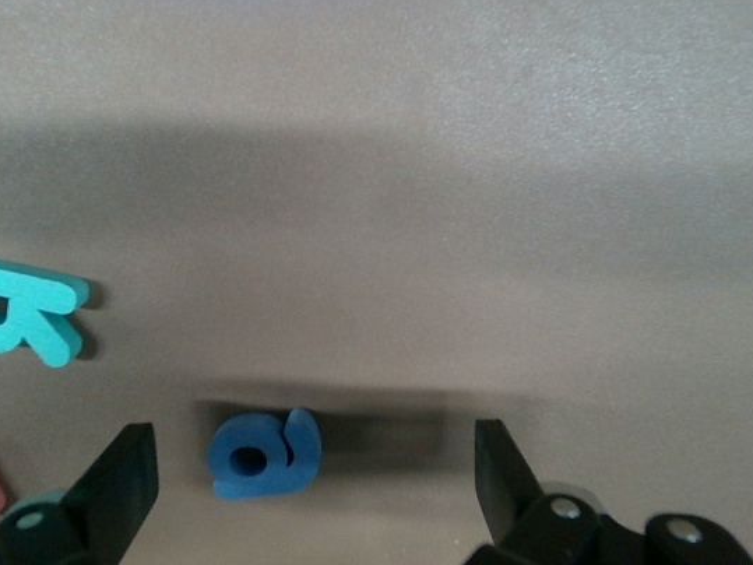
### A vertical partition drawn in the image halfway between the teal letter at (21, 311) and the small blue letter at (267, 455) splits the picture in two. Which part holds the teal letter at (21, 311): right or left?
Left

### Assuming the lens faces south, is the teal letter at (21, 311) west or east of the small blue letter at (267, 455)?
East

